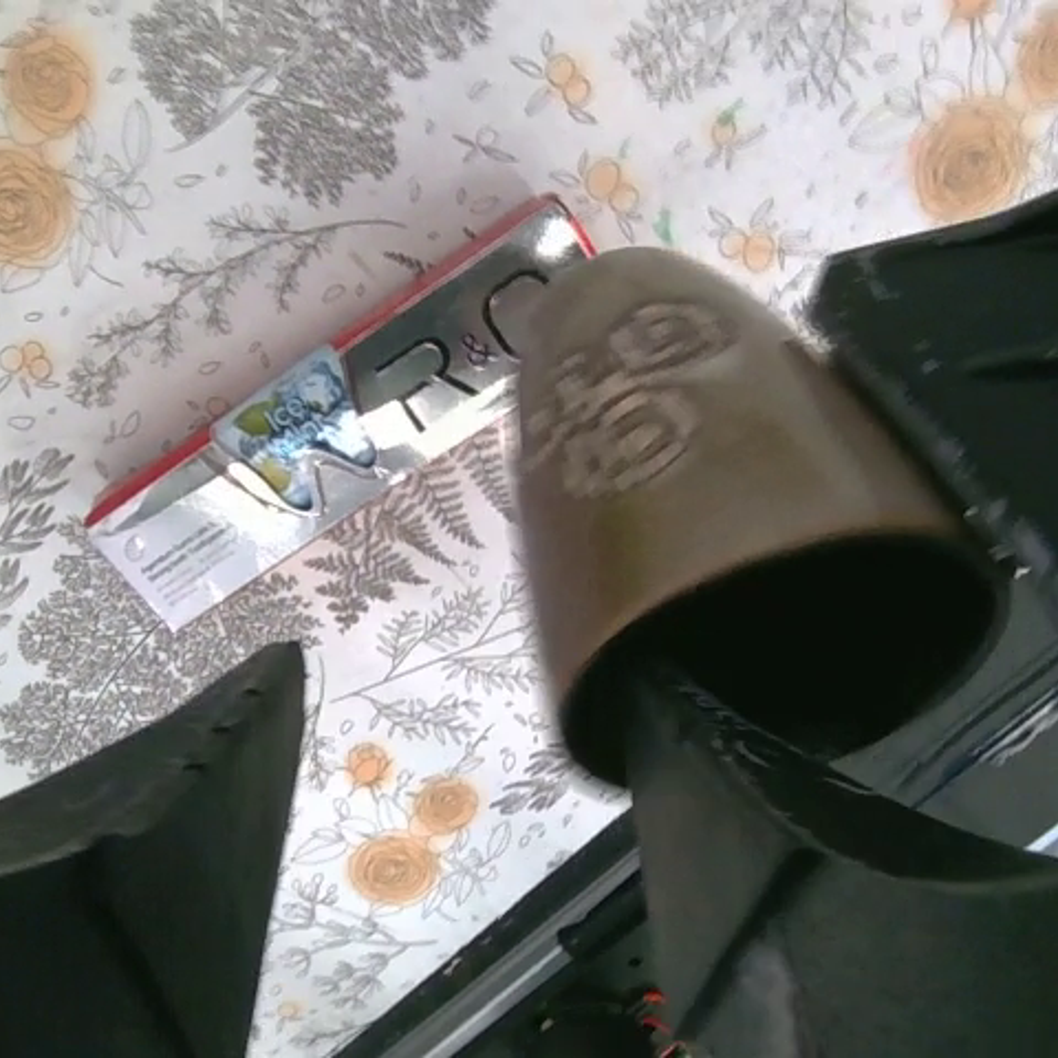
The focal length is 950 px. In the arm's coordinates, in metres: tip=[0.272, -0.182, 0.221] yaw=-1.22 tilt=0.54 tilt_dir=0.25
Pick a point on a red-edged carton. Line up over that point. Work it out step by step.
Red-edged carton: at (305, 474)
Going straight down, the gripper lands at: (433, 430)
Gap right in the image ~ -0.042 m
Gap up in the image ~ -0.014 m
Image right, in the arm's axes = (cos(yaw), sin(yaw)) = (cos(-1.22), sin(-1.22)) = (0.344, -0.939)
Image up, in the arm's axes = (-sin(yaw), cos(yaw)) = (0.939, 0.344)
Move = gap right * image right + gap up * image up = -0.042 * (0.344, -0.939) + (-0.014) * (0.939, 0.344) = (-0.028, 0.035) m
New position = tip + move = (0.272, -0.182) + (-0.028, 0.035) = (0.244, -0.147) m
Distance to move = sqrt((-0.028)**2 + 0.035**2) = 0.045 m
Lined up before moving (within 0.02 m)? 0.045 >= 0.02, so no
